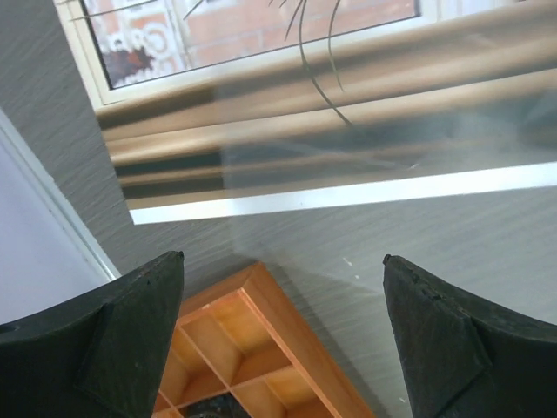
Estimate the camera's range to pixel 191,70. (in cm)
30.7 cm.
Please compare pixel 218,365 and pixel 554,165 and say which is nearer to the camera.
Pixel 554,165.
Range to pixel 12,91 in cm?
36.8 cm.
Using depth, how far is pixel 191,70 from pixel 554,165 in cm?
28.3 cm.
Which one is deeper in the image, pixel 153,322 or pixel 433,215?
Pixel 433,215.
